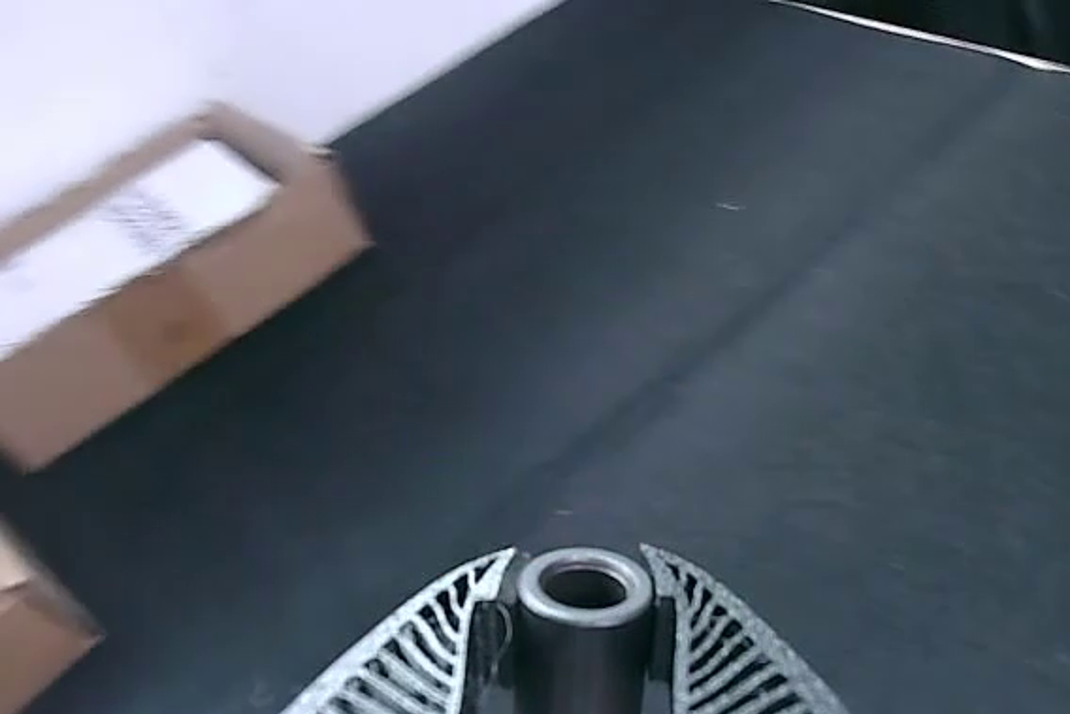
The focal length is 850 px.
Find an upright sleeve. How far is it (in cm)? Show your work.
Location: (579, 699)
Edges: (507, 684), (643, 689)
Size in pixels = √((643 − 507)² + (689 − 684)²) = 136 px
Actual size ≈ 2.0 cm
Depth = focal length × actual size ÷ size in pixels = 850 × 2.0 ÷ 136 = 12.5 cm
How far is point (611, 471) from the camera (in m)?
0.313
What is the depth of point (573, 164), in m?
0.443
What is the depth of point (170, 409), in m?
0.387
